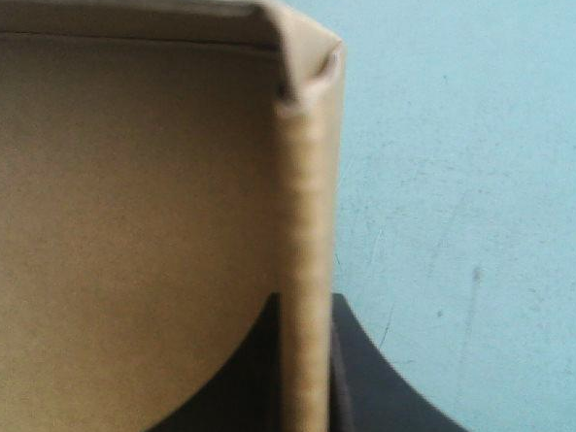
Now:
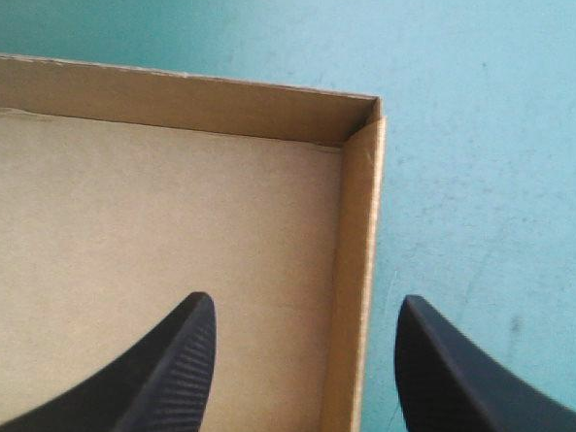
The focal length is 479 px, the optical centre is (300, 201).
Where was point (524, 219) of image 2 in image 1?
[479, 191]
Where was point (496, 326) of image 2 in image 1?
[461, 275]
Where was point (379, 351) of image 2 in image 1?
[367, 295]
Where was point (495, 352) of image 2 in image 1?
[461, 297]
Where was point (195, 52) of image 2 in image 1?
hidden
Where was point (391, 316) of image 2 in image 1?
[377, 266]
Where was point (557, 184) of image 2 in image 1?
[503, 165]
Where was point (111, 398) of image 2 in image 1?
on the gripper
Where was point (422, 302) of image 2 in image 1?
on the gripper
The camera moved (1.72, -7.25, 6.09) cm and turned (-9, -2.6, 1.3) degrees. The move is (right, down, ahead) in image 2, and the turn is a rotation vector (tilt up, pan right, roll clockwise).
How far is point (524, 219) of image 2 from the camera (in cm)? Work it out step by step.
Match in image 1: (479, 191)
Lens distortion: small
Corrected for the turn = (479, 191) rotated by (9, 2.6, -1.3) degrees = (506, 109)
Parallax in y = 109 - 219 = -110 px
Pixels from centre = 109 - 201 = -92 px
Depth = (focal length · move down - pixels from centre · move ahead) / parallax = (479 · (-7.25) - (-92) · 6.09) / (-110) = (-3472.75 - (-560.28)) / (-110) = -2912.47 / (-110) = 26.5 cm
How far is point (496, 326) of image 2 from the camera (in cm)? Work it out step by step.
Match in image 1: (461, 275)
Lens distortion: small
Corrected for the turn = (461, 275) rotated by (9, 2.6, -1.3) degrees = (484, 196)
Parallax in y = 196 - 326 = -130 px
Pixels from centre = 196 - 201 = -5 px
Depth = (focal length · move down - pixels from centre · move ahead) / parallax = (479 · (-7.25) - (-5) · 6.09) / (-130) = (-3472.75 - (-30.45)) / (-130) = -3442.3 / (-130) = 26.5 cm
